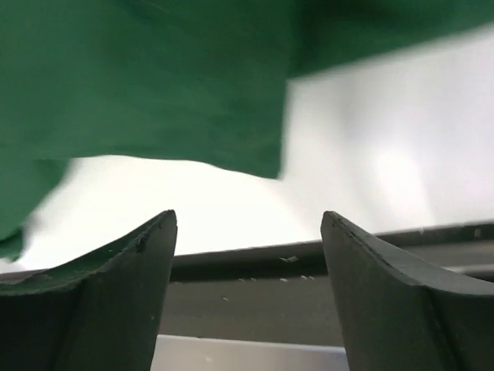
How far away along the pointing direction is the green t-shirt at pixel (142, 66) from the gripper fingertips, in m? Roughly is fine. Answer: 0.08 metres
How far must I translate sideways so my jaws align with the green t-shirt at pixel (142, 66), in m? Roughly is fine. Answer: Left by 0.06 metres
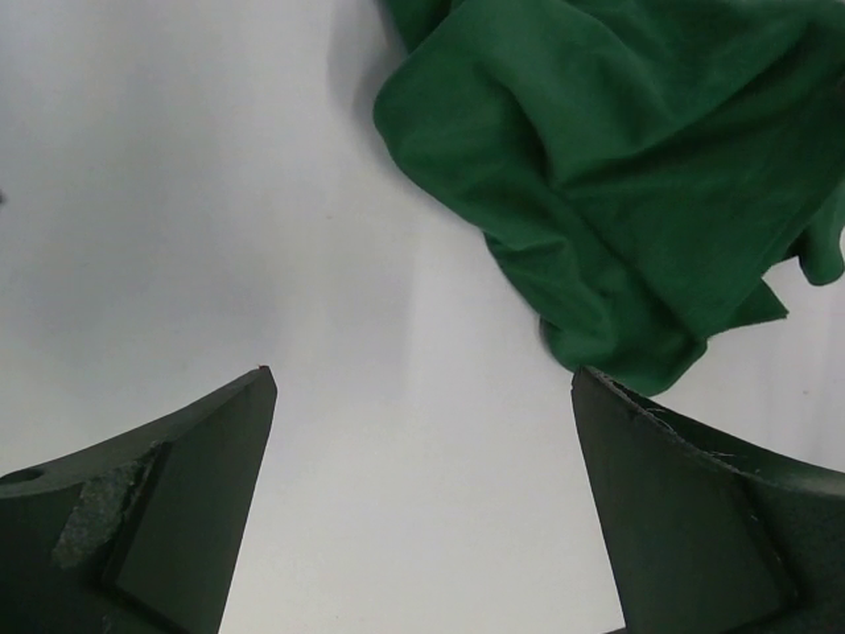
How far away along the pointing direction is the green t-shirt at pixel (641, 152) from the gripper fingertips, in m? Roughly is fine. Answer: 0.14 metres
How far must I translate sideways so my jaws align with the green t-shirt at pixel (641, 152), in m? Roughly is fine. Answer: Right by 0.11 metres
